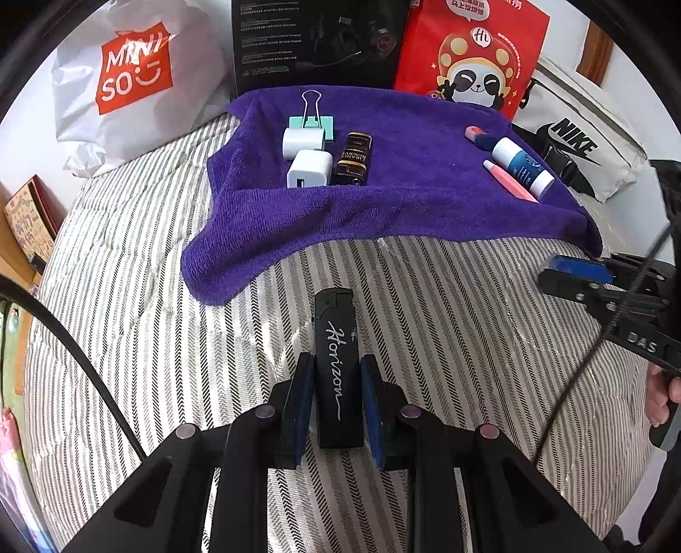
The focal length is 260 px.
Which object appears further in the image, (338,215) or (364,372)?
(338,215)

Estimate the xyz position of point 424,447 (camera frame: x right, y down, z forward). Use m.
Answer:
(0.025, 0.043, 0.062)

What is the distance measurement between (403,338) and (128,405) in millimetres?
162

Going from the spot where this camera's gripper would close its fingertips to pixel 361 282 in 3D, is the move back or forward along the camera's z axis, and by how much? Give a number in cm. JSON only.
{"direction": "forward", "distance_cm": 2.1}

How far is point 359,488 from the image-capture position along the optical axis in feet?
0.319

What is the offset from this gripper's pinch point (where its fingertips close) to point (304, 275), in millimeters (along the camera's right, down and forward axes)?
(-18, -46, 21)

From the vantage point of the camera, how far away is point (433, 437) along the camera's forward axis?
0.214 feet

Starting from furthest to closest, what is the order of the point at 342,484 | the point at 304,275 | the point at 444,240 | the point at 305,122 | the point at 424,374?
the point at 305,122
the point at 444,240
the point at 304,275
the point at 424,374
the point at 342,484

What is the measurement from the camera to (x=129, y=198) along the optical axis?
0.592ft

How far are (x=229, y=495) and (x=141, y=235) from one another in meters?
0.196

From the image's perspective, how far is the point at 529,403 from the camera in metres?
0.119

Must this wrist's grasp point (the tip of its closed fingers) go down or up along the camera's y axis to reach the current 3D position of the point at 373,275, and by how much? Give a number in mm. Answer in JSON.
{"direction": "up", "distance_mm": 46}

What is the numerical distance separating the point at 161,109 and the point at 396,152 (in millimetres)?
250

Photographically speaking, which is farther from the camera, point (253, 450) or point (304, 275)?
point (304, 275)

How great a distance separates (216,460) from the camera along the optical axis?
0.212ft

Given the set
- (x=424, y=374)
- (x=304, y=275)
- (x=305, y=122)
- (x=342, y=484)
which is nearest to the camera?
(x=342, y=484)

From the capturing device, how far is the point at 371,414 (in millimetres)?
89

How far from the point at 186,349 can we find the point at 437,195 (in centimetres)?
17.0

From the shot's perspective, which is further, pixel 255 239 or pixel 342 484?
pixel 255 239

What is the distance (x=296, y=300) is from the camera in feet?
0.468

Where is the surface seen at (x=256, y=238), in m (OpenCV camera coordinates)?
(-0.041, -0.029, 0.130)

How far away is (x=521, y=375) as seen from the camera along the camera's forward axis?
0.129m

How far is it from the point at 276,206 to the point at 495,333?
0.149 metres

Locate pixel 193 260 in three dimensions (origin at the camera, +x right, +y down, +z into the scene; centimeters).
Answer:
(-7.5, -1.8, 12.2)

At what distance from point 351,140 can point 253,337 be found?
18.5cm

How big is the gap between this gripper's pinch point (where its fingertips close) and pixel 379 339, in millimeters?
27

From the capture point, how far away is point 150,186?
189 mm
